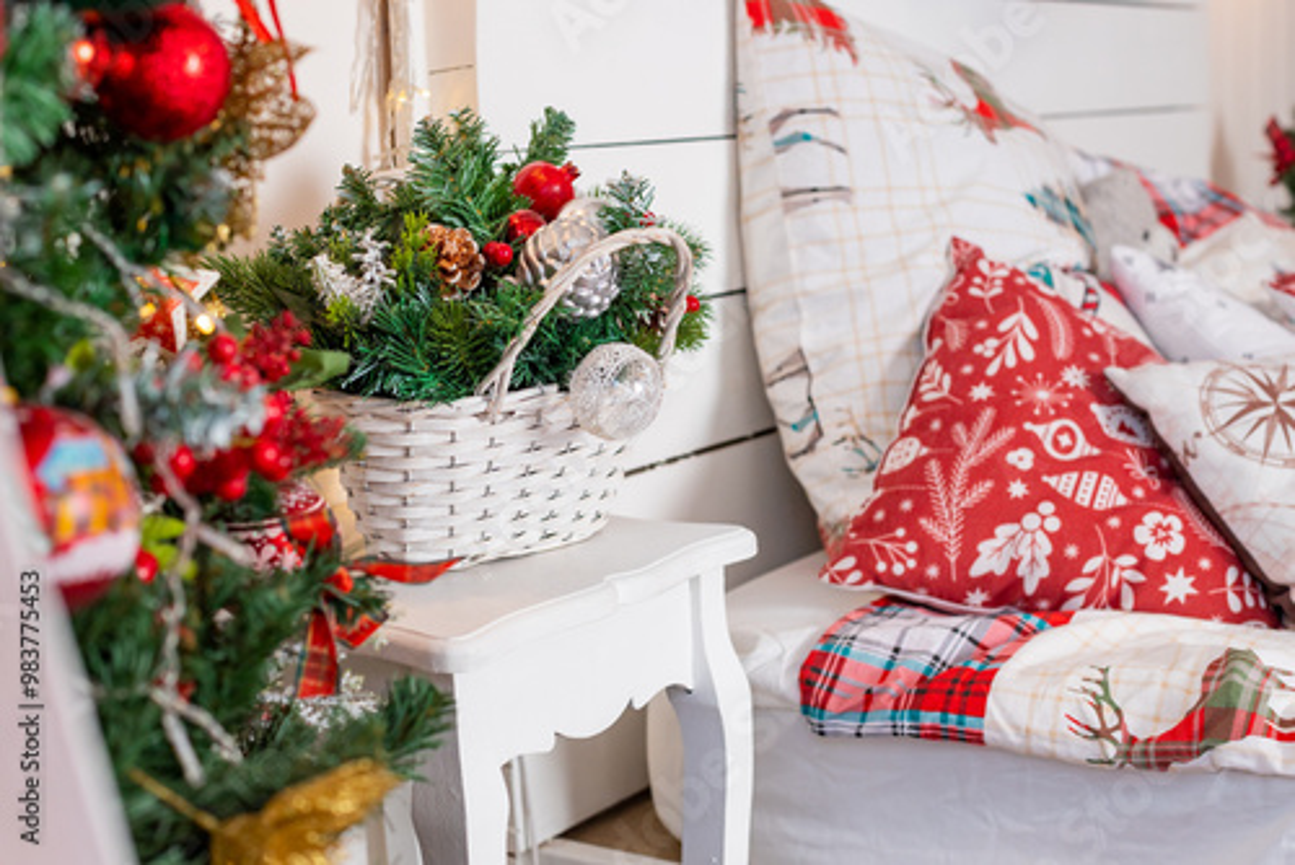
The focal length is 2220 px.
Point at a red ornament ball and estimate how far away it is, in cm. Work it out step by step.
Position in the image: (81, 501)
Endpoints: (58, 410), (102, 591)
Apparent span = √((102 - 58)² + (591 - 410)²) = 186 px
Physical span ≈ 10.6 cm
Distance = focal length · physical span / apparent span = 2220 · 10.6 / 186 = 126.5 cm
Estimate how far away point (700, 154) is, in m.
2.545
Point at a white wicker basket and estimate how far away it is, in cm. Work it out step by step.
Position in the image: (490, 454)
Endpoints: (366, 550), (690, 283)
Apparent span = √((690 - 366)² + (550 - 283)²) = 420 px
Physical span ≈ 35.2 cm
Distance = focal length · physical span / apparent span = 2220 · 35.2 / 420 = 186.1 cm
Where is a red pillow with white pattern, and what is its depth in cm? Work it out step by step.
Position in the image: (1032, 470)
Endpoints: (923, 366), (1270, 625)
Apparent span = √((1270 - 923)² + (625 - 366)²) = 433 px
Physical span ≈ 43.7 cm
Distance = focal length · physical span / apparent span = 2220 · 43.7 / 433 = 224.1 cm
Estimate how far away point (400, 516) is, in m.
1.860
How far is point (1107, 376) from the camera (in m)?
2.305
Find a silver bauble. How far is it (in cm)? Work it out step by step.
Position in the image: (563, 252)
Endpoints: (555, 221), (596, 314)
Apparent span = √((596 - 555)² + (314 - 221)²) = 102 px
Physical span ≈ 8.4 cm
Distance = focal length · physical span / apparent span = 2220 · 8.4 / 102 = 182.8 cm
